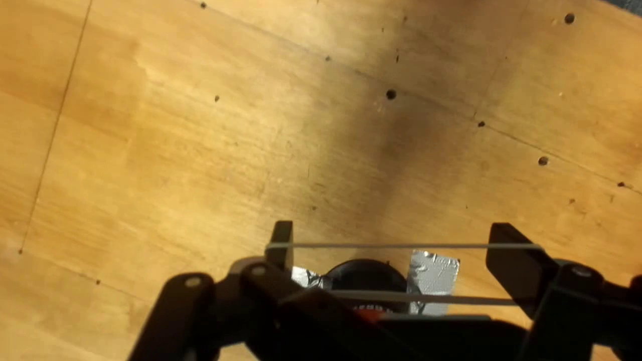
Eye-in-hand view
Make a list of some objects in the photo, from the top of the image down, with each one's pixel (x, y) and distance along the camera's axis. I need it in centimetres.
silver duct tape piece: [429, 273], 37.3 cm
black round object: [365, 274], 36.4 cm

